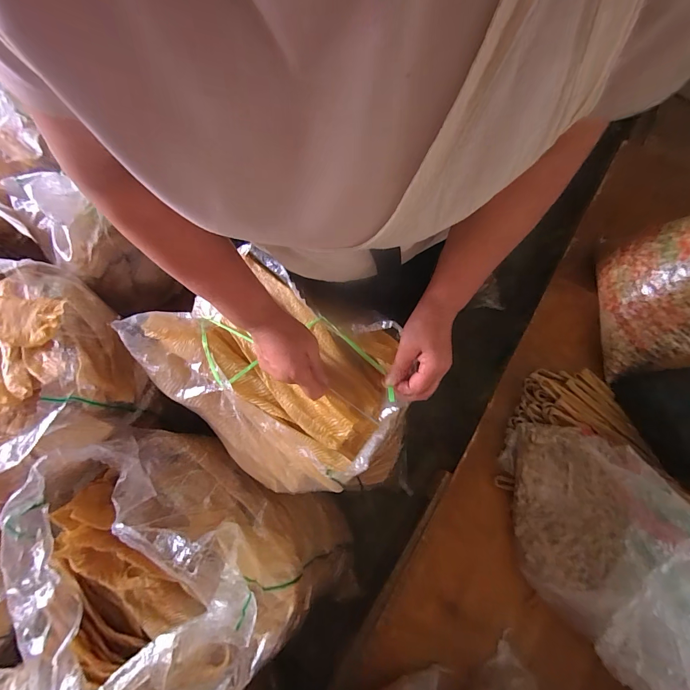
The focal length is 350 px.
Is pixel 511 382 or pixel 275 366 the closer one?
pixel 275 366

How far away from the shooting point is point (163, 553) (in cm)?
46.4

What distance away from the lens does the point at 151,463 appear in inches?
23.64

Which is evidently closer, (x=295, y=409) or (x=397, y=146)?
(x=397, y=146)

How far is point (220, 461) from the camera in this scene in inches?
24.71

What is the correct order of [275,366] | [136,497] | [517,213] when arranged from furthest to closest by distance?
[136,497] → [275,366] → [517,213]

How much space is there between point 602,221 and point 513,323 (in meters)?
0.45

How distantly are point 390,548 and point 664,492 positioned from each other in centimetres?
68.2

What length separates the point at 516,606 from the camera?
34.05 inches

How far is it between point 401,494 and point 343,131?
3.702ft

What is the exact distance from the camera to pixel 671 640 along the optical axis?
671 mm

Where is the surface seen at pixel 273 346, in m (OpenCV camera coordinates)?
(-0.085, 0.001, 0.419)

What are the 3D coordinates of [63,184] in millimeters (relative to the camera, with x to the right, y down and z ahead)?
(-615, -352, 771)

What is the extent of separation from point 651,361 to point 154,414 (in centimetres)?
125.8

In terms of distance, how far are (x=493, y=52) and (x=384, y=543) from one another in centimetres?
114.8

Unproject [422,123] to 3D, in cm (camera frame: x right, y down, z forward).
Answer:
(4.0, -11.5, 18.4)

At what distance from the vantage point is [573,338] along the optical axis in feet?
3.46

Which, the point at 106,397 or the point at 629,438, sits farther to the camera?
the point at 629,438

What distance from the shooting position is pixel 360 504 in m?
1.10

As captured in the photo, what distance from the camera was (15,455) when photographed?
1.592 ft

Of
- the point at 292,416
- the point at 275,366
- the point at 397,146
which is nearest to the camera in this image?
the point at 397,146

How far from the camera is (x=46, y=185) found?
0.70 metres

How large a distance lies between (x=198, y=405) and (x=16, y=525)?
0.32 metres
